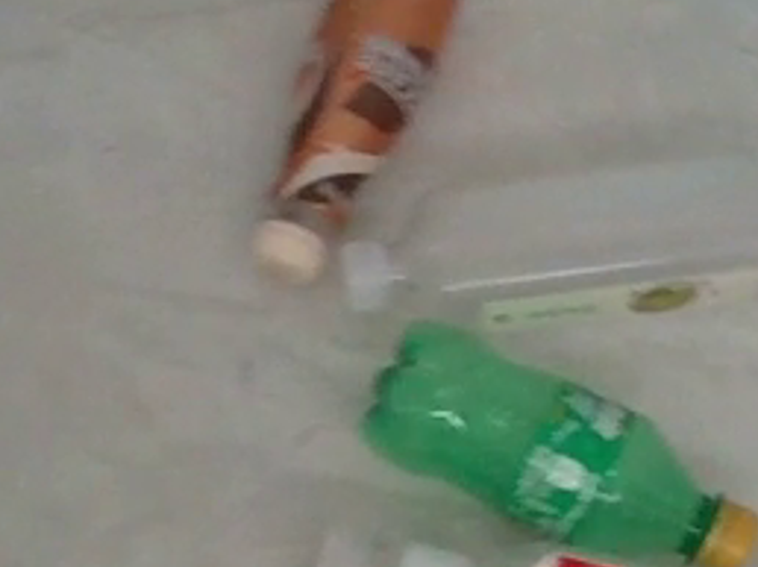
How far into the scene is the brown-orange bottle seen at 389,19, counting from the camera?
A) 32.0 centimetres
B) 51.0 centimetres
B
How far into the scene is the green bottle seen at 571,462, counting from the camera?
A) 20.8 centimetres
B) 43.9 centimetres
B
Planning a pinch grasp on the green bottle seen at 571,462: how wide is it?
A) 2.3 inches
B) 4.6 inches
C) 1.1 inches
A
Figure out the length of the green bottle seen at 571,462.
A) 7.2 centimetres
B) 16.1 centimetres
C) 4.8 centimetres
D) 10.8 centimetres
B
